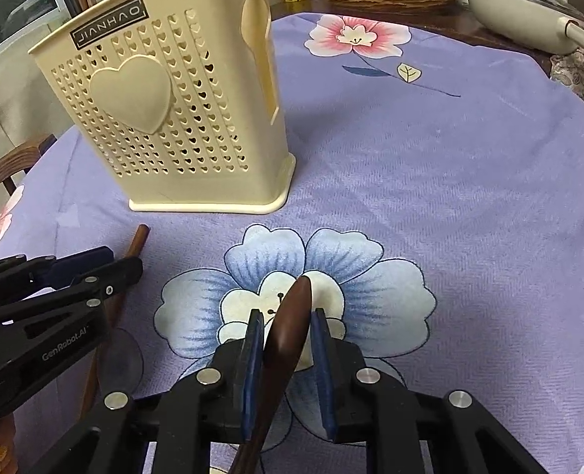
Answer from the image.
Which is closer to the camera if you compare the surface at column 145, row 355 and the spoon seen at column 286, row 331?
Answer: The spoon seen at column 286, row 331.
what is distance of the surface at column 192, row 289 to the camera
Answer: Roughly 171 mm.
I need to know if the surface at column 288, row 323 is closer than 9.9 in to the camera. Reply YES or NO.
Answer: YES.
